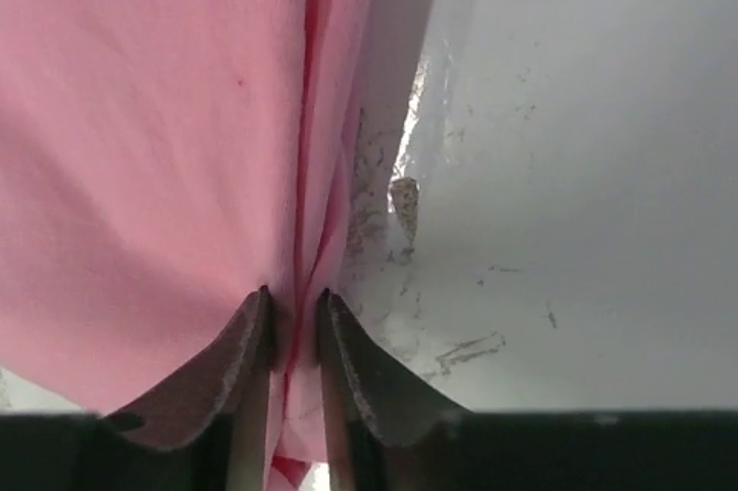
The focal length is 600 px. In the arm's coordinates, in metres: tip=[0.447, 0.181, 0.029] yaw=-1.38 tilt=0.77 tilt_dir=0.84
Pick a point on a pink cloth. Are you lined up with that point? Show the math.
Pink cloth: pixel (86, 63)
Spot straight below the gripper: (296, 307)
Offset right in the picture ≈ -0.069 m
Offset up in the picture ≈ 0.059 m
Picture right, in the arm's axes = (cos(yaw), sin(yaw)) = (cos(-1.38), sin(-1.38)) = (0.190, -0.982)
Picture up, in the arm's axes = (-sin(yaw), cos(yaw)) = (0.982, 0.190)
Move = offset right × picture right + offset up × picture up = -0.069 × (0.190, -0.982) + 0.059 × (0.982, 0.190) = (0.045, 0.079) m
New position = tip + move = (0.447, 0.181) + (0.045, 0.079) = (0.492, 0.260) m
Length of the move = √(0.045² + 0.079²) = 0.091 m
Lined up (within 0.02 m)? 0.091 ≥ 0.02, so no
